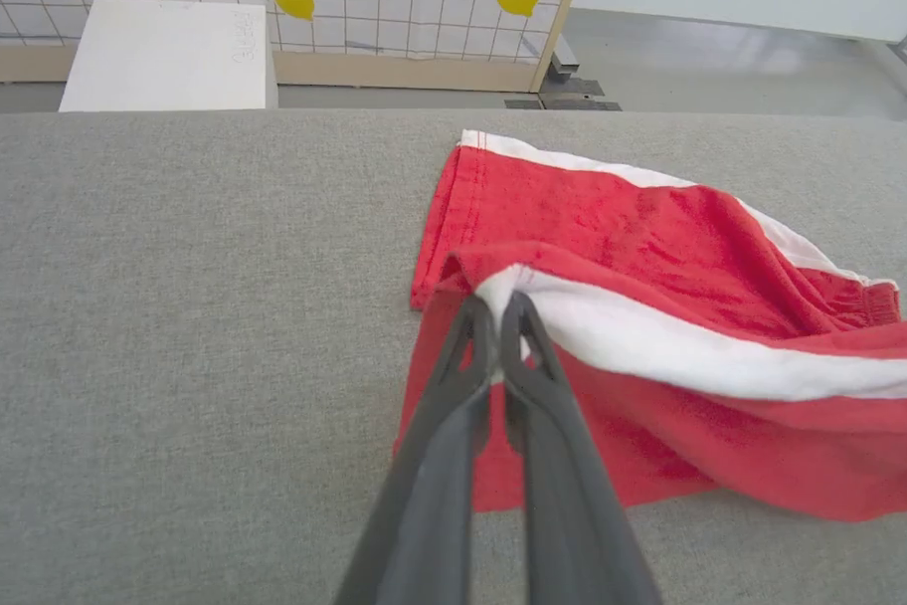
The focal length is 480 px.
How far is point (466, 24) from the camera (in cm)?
79.6
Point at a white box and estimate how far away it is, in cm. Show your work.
Pixel: (174, 55)
Edge pixels: (76, 54), (270, 54)
Apparent size = 270 − 76 = 194 px
True size ≈ 23.0 cm
Distance = focal length × true size ÷ apparent size = 480 × 23.0 ÷ 194 = 56.9 cm
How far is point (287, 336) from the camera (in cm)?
22.3
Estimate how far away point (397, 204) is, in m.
0.283
